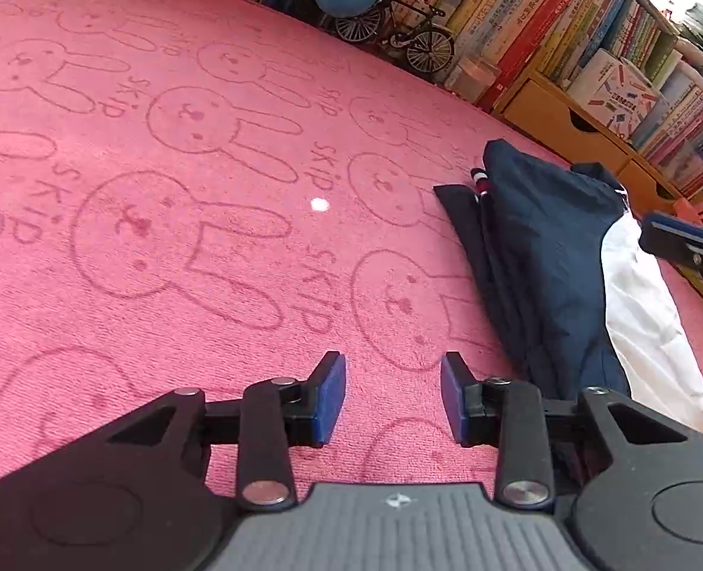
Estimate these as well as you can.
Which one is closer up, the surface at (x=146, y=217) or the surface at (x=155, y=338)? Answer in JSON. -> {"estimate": "surface at (x=155, y=338)"}
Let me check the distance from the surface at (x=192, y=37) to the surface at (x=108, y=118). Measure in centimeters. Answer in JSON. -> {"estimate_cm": 14.7}
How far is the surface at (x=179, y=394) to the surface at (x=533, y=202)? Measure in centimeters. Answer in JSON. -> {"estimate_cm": 25.1}
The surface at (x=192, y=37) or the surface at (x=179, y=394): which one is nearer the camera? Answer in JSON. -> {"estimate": "surface at (x=179, y=394)"}
